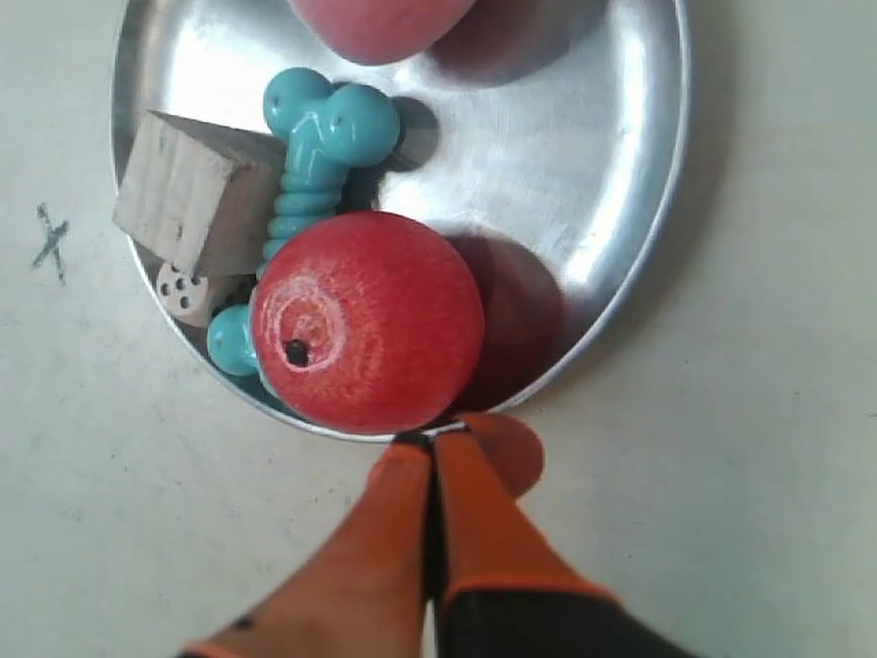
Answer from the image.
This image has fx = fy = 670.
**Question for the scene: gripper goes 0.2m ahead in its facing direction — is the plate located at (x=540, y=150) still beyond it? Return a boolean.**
False

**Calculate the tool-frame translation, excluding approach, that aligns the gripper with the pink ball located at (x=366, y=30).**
Left 21mm / up 77mm.

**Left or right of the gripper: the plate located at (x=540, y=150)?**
Right.

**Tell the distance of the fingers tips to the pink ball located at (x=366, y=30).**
Approx. 160mm.

